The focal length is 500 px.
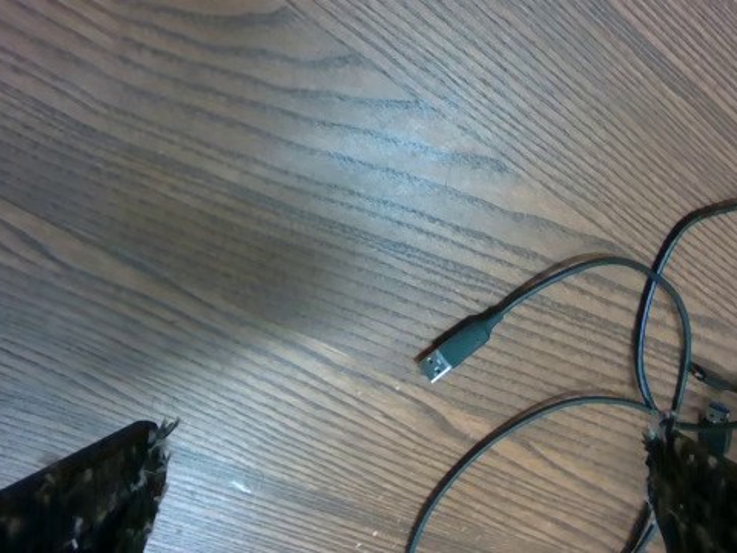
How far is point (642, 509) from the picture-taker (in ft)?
1.029

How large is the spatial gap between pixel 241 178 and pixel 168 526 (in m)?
0.170

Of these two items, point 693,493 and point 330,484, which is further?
point 330,484

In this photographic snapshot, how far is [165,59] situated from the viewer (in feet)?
0.656

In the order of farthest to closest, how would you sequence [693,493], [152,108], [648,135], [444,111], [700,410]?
1. [700,410]
2. [648,135]
3. [444,111]
4. [152,108]
5. [693,493]

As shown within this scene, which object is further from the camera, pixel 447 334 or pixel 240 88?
pixel 447 334

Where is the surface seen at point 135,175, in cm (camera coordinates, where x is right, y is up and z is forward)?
(-9.2, 4.0, 20.8)

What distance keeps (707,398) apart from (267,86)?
0.317 meters

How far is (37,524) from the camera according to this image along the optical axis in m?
0.068

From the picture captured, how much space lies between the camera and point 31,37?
19.1 cm

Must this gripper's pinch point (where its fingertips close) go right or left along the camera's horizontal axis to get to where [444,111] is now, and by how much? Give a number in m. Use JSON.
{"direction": "right", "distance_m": 0.027}

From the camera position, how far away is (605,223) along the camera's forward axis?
25.5 cm

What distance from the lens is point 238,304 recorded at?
0.750 ft

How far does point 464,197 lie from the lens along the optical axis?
0.777 ft

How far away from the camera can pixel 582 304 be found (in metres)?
0.265

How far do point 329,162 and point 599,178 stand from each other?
139mm

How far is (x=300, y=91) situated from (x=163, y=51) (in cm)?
5.3

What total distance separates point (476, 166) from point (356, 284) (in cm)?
8.0

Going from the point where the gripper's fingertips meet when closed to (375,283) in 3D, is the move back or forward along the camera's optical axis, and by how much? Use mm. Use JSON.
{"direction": "forward", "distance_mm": 144}

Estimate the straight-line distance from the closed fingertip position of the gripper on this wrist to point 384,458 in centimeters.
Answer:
18.0

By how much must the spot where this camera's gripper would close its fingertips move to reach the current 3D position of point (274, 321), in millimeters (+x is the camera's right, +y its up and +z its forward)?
(-51, 13, 139)

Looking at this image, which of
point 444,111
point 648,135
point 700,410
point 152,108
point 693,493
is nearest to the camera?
point 693,493

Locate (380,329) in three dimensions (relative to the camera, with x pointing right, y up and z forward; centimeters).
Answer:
(0.6, -2.6, 24.5)

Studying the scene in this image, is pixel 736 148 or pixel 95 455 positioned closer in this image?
pixel 95 455

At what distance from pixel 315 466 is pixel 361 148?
6.25 inches

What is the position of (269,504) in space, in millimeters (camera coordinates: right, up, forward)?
(-49, -115, 256)

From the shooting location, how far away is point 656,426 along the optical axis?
0.978ft
